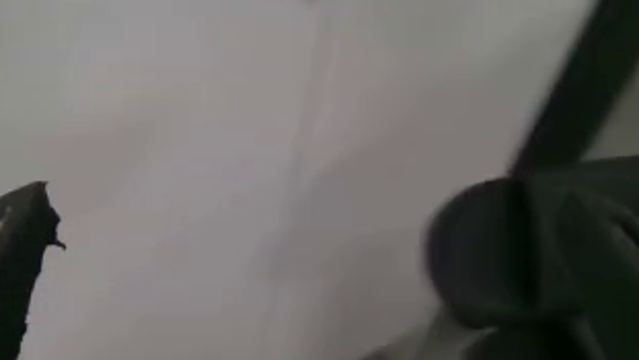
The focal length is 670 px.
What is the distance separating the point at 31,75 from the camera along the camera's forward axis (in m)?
0.209

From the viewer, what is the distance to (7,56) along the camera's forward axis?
20.0 centimetres

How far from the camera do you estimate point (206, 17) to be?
249 millimetres

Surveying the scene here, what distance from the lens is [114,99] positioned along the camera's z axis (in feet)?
0.772

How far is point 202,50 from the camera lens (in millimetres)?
255

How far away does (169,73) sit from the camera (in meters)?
0.248

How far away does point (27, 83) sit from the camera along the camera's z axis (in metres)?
0.209
